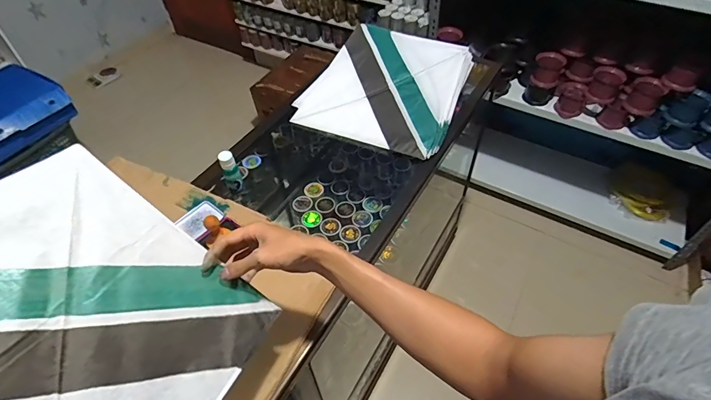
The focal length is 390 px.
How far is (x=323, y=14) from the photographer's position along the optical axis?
2.132m

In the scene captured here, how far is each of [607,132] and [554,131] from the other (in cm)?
23.8

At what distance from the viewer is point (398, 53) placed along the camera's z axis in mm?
1039

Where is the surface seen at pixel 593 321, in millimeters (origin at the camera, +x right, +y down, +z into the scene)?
(1235, 630, 2044)

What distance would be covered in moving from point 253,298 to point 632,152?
1.635 metres

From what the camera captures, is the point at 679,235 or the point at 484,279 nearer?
the point at 679,235

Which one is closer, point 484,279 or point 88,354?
point 88,354

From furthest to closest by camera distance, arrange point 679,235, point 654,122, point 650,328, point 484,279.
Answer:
point 484,279 > point 679,235 > point 654,122 > point 650,328

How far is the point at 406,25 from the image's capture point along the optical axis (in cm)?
159.9

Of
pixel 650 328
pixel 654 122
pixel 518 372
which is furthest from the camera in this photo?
pixel 654 122

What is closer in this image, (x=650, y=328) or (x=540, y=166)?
(x=650, y=328)

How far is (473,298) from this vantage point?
7.552 feet

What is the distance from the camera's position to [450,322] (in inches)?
17.89

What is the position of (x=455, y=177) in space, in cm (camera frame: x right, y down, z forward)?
(50.0, -11.3, 197.8)

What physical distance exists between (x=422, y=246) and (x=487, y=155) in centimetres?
96.3

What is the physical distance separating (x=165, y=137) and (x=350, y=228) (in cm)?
210.7

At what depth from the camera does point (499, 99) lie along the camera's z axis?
1.652 metres

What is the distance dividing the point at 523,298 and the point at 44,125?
2.573m

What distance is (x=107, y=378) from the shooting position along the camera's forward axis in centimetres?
41.2

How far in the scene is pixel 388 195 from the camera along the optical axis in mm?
1134

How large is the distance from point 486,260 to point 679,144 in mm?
1031

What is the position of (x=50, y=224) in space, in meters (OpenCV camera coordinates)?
(-0.332, 0.027, 0.430)

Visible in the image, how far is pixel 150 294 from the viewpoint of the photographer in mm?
464
